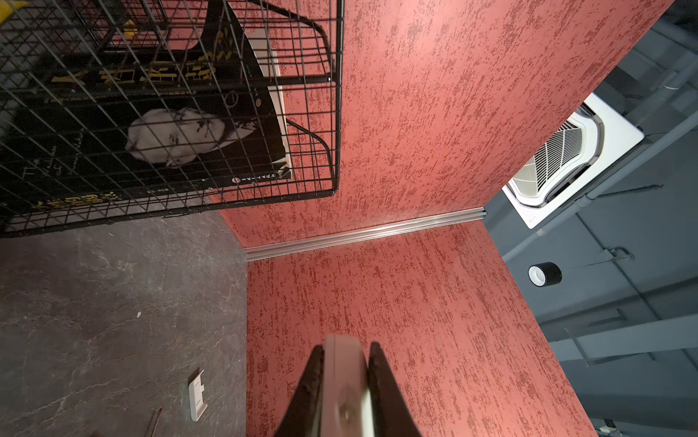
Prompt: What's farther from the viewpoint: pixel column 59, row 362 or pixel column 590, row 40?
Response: pixel column 590, row 40

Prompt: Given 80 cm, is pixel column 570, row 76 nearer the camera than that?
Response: yes

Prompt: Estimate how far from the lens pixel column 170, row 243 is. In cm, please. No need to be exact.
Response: 39 cm

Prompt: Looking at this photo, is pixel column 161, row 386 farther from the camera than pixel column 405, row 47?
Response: no

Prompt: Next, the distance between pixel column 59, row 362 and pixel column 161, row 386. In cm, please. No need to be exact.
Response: 15 cm

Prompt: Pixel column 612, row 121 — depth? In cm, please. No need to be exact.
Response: 149 cm

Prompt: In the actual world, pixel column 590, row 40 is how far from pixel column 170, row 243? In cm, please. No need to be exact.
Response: 84 cm

